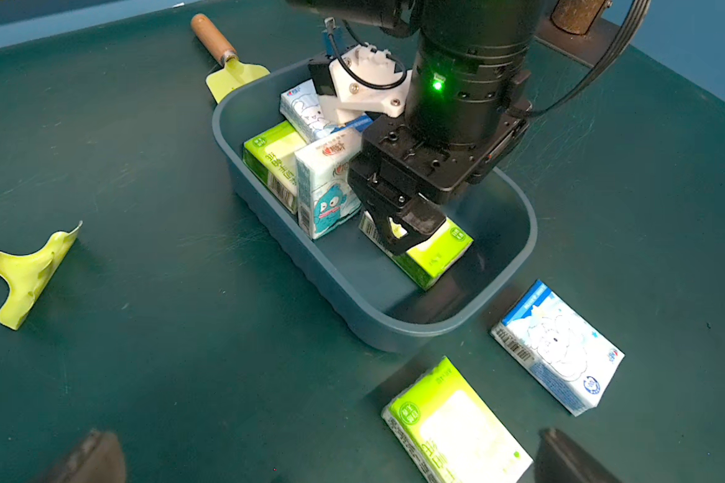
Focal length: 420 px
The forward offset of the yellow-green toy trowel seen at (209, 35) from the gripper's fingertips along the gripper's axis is 40.6 cm.
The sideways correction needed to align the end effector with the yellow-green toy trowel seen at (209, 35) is 12.7 cm left.
